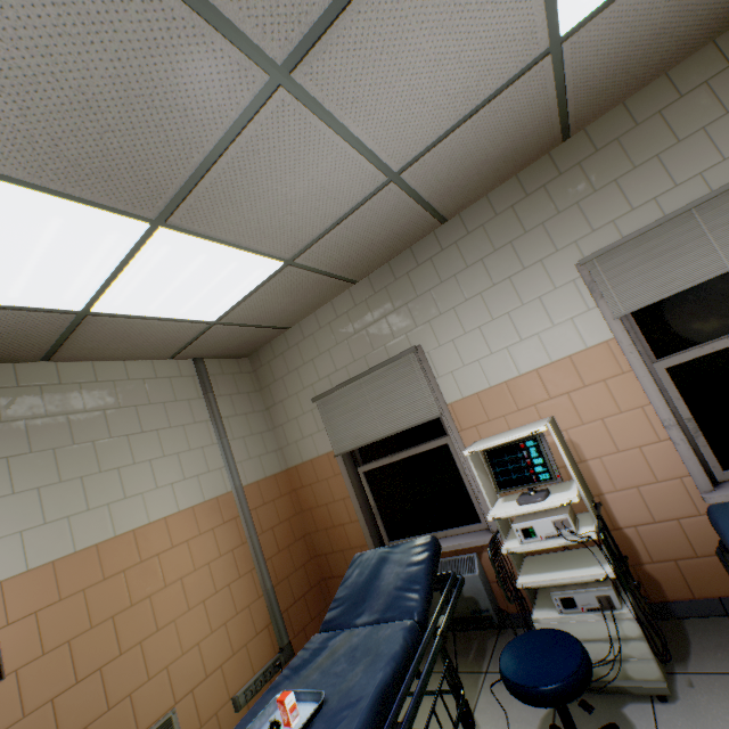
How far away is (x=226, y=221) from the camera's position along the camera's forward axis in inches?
83.8

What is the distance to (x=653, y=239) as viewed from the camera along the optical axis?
7.79ft

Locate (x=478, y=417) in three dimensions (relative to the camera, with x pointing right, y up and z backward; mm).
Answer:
(966, -447, -3076)

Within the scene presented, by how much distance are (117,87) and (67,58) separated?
147 millimetres

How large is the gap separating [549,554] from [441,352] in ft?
5.54

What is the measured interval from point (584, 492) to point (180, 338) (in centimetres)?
339

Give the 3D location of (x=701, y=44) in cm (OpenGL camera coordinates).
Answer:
(206, 195, -223)

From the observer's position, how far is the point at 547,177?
9.03ft

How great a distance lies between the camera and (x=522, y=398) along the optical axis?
2895 mm

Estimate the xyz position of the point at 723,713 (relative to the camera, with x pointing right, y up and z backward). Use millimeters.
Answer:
(1734, -1685, -1759)

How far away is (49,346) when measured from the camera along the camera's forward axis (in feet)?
8.75

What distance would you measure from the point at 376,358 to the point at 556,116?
2.27 metres

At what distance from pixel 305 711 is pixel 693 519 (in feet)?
8.44

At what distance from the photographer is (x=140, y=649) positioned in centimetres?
258

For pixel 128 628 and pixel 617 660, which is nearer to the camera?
pixel 617 660

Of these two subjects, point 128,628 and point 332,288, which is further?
point 332,288

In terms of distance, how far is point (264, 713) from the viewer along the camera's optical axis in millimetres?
1690

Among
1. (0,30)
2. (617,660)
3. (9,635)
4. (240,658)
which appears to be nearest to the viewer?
(0,30)

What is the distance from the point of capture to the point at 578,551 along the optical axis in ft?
7.77

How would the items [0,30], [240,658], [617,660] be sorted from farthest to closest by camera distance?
[240,658], [617,660], [0,30]

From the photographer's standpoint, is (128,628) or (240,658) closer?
(128,628)

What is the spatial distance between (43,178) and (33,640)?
2.63 meters

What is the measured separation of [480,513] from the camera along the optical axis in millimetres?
3197
